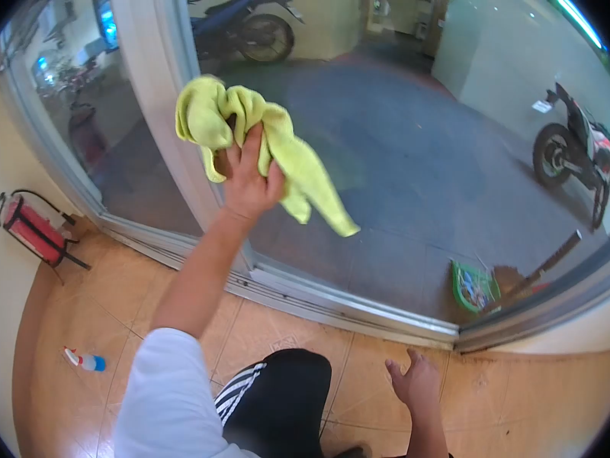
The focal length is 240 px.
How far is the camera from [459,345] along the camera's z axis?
0.685 m

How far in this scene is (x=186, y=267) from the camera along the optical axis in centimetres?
32.1

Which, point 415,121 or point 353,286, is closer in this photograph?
point 353,286

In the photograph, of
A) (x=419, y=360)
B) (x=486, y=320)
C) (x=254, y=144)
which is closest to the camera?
(x=254, y=144)

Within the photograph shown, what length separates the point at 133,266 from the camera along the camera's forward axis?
0.839 metres

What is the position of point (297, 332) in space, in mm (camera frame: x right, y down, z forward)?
(-23, 346, 728)

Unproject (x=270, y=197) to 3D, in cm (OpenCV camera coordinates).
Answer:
(-4.8, -4.4, 31.8)

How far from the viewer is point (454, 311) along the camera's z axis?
0.758 meters

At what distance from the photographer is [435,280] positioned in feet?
2.746

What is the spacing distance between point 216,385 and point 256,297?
1.144ft

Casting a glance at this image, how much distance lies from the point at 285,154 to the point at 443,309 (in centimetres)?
85.9

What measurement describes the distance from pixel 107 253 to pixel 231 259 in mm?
1077

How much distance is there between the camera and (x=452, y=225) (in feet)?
3.315

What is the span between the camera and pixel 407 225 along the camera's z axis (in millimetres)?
989

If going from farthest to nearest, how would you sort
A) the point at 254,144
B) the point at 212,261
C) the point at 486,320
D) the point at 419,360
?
the point at 486,320 > the point at 419,360 > the point at 212,261 > the point at 254,144

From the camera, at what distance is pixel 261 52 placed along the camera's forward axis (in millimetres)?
1750

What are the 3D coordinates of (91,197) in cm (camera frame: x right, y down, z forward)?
(-114.9, -18.1, 85.8)

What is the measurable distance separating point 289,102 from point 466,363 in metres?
1.971

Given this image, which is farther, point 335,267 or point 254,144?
point 335,267

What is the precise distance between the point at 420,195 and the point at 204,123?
1.166 m

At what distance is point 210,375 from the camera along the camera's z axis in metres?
0.623

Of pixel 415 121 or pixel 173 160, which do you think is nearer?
pixel 173 160

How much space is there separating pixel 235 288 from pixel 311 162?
672mm
